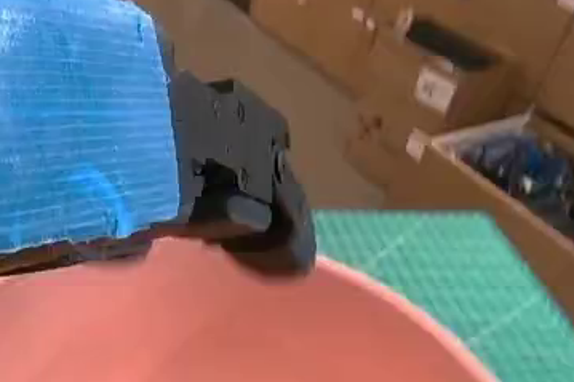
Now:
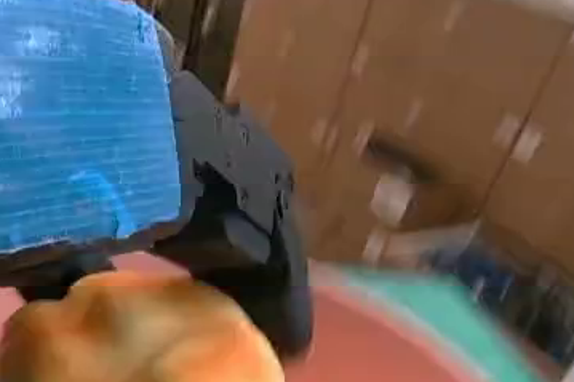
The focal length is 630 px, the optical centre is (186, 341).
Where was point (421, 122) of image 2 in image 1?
[467, 3]
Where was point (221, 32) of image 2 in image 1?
out of view
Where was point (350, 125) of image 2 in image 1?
[389, 12]
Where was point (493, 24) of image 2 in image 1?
out of view
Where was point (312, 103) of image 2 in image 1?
out of view
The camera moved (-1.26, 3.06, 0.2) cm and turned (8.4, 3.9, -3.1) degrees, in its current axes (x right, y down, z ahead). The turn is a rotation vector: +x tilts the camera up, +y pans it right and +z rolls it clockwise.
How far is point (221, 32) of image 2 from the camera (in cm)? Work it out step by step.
Same point in image 1: out of view, so can't triangulate
Depth by eye ≈ 266.6 cm
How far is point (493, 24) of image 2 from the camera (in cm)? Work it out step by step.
Same point in image 1: out of view, so can't triangulate
Depth by eye ≈ 164.9 cm
